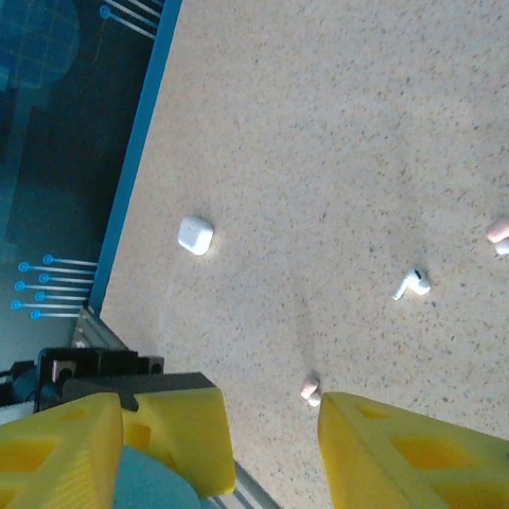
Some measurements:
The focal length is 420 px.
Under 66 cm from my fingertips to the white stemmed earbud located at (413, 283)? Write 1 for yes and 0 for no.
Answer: 1
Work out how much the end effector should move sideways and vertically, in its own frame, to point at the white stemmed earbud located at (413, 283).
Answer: right by 16.1 cm; down by 9.6 cm
